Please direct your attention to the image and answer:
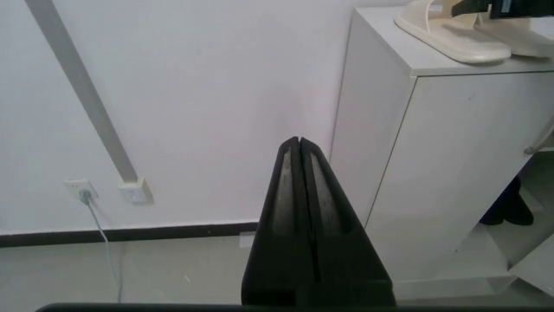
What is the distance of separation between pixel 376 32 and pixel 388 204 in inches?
10.75

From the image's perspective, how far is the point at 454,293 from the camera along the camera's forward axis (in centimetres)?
84.4

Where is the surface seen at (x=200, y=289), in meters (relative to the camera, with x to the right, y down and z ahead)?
(-0.229, 0.391, 0.857)

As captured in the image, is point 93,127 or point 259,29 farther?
point 93,127

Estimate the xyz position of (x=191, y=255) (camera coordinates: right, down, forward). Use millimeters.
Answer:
(-274, 311, 924)

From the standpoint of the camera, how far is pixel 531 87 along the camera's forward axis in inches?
13.39

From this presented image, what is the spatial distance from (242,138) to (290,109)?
13.9 centimetres

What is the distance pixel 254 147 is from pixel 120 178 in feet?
1.219

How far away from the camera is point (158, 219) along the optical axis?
90.0cm

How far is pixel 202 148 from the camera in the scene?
0.714 meters

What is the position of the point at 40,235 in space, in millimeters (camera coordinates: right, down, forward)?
(-770, 247, 922)

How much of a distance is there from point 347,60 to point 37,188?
880 mm

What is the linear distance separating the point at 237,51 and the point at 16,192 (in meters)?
0.760

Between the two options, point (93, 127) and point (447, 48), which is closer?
point (447, 48)

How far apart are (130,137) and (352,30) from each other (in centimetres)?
54.7

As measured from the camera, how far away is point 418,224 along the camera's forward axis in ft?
1.742

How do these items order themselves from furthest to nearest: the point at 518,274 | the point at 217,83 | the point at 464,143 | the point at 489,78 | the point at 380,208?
the point at 518,274
the point at 217,83
the point at 380,208
the point at 464,143
the point at 489,78

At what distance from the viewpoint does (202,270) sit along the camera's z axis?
0.893 metres

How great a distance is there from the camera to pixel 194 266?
0.902 metres

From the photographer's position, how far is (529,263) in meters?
0.702

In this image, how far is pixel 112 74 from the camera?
0.575 m

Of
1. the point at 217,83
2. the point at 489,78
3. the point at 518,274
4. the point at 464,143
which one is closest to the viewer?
the point at 489,78

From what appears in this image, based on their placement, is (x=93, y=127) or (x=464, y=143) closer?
(x=464, y=143)
